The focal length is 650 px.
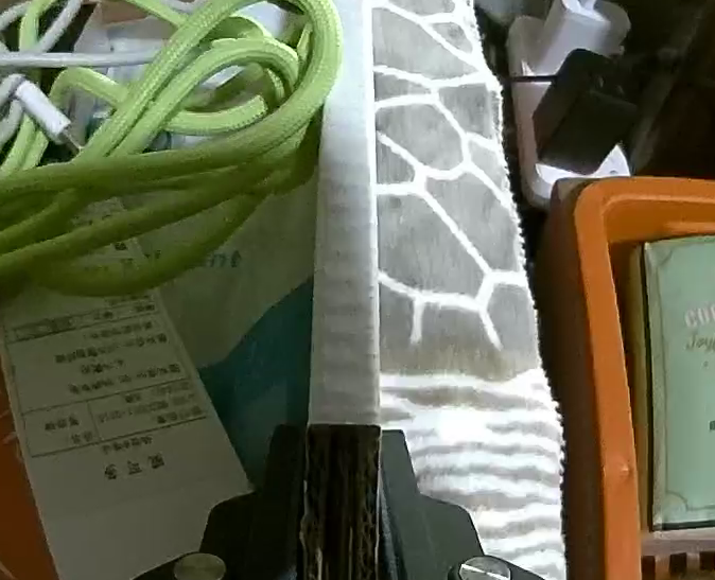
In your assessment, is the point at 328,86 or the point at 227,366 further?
the point at 227,366

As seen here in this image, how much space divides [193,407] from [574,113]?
1.015ft

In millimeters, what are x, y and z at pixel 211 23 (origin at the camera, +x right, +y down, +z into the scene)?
(-29, -54, 122)

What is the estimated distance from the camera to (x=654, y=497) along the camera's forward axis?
215mm

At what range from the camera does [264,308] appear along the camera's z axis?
0.488ft

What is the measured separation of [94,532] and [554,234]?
9.05 inches

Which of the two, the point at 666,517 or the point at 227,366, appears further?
the point at 666,517

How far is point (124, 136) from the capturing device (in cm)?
12.2

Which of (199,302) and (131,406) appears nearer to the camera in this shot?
(131,406)

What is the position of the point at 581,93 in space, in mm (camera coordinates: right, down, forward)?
(129, -112, 349)

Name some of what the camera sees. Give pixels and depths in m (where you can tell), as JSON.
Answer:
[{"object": "green rope", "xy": [122, 117]}, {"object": "orange crate", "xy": [582, 315], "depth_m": 0.247}]

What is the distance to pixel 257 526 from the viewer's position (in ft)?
0.28

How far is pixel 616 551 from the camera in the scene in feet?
0.66

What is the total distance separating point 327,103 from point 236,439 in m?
0.07

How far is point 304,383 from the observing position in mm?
137

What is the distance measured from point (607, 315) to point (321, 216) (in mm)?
174

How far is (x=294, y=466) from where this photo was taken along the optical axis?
0.311ft

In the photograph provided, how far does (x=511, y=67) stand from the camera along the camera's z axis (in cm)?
46.0
